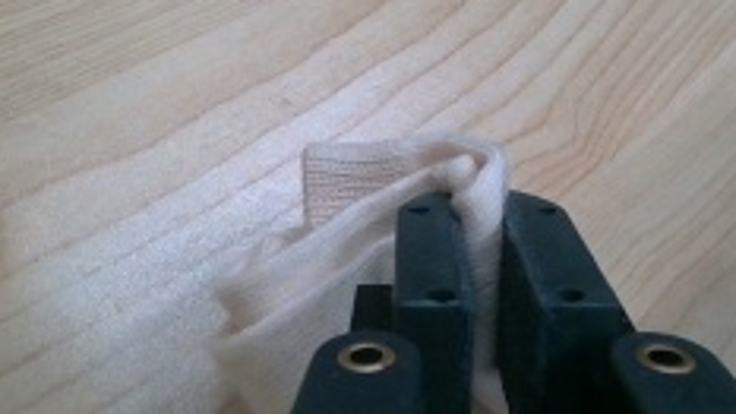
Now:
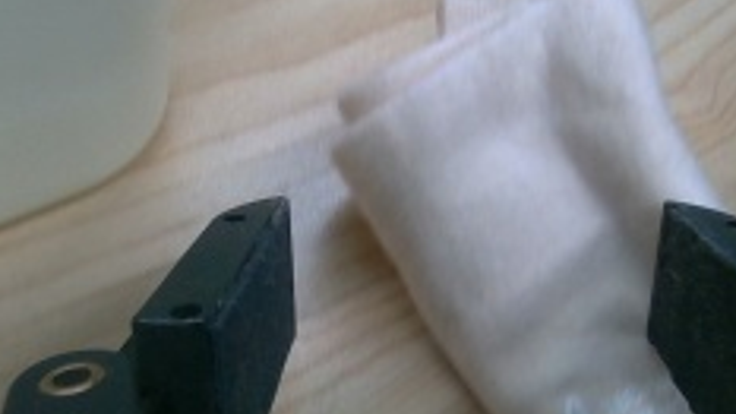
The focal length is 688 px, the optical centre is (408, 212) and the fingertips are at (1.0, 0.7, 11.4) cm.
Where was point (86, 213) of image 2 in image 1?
out of view
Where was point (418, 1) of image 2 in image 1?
[268, 62]
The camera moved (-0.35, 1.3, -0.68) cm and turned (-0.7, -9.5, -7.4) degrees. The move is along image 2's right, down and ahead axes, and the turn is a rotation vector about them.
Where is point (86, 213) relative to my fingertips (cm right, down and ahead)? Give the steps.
In image 1: out of view, so can't triangulate
Estimated depth ~ 12.6 cm
Right of the camera = (x - centre x) * depth / focal length = (86 - 408) * 12.6 / 688 = -5.9 cm
Down from the camera = (y - centre y) * depth / focal length = (213 - 212) * 12.6 / 688 = 0.0 cm
Offset = (right, down, depth) - fingertips = (-5.9, 0.0, 12.6) - (1.0, 0.7, 11.4) = (-6.9, -0.7, 1.2) cm
Between the fingers? no
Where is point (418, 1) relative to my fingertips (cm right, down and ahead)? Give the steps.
In image 1: (268, 62)
Lens distortion: small
Corrected for the turn = (268, 62) rotated by (0.7, 9.5, 7.4) degrees = (404, 47)
Disparity in y = 47 - 1 = 46 px
Pixels from centre = 47 - 212 = -165 px
Depth = (focal length * move down - pixels from centre * move ahead) / disparity = (688 * 1.3 - (-165) * (-0.68)) / 46 = (894.4 - 112.2) / 46 = 782.2 / 46 = 17.0 cm
Right of the camera = (x - centre x) * depth / focal length = (418 - 408) * 17.0 / 688 = 0.2 cm
Down from the camera = (y - centre y) * depth / focal length = (1 - 212) * 17.0 / 688 = -5.2 cm
Offset = (right, down, depth) - fingertips = (0.2, -5.2, 17.0) - (1.0, 0.7, 11.4) = (-0.8, -5.9, 5.6) cm
Between the fingers? no
